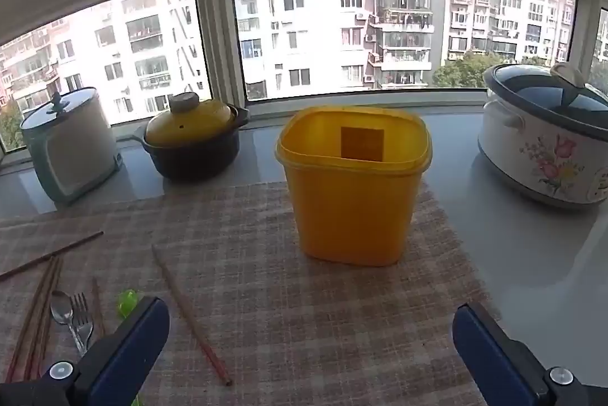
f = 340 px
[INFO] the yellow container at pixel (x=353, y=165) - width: 0.120 m.
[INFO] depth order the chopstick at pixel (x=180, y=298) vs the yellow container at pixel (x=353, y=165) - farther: The chopstick.
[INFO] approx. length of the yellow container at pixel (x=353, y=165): 0.170 m.
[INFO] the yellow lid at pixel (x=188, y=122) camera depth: 0.480 m.
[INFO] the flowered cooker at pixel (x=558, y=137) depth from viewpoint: 0.349 m.
